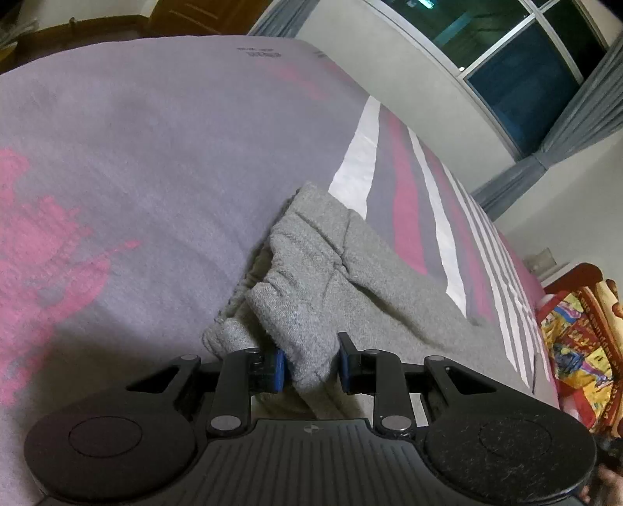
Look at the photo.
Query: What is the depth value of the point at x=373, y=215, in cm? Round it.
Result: Relative to the camera, the point at x=373, y=215 sits at a depth of 31 cm.
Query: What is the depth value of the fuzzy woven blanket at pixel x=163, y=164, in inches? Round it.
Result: From where the picture was taken, the fuzzy woven blanket at pixel x=163, y=164 is about 6 in away.
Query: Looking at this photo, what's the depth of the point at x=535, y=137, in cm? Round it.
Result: The camera sees the point at x=535, y=137 at a depth of 145 cm.
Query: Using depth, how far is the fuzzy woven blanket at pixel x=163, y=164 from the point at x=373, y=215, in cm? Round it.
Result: Measured point to point, the fuzzy woven blanket at pixel x=163, y=164 and the point at x=373, y=215 are 22 cm apart.
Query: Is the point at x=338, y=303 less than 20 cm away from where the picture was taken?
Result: yes
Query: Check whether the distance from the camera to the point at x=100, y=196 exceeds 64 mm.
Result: yes
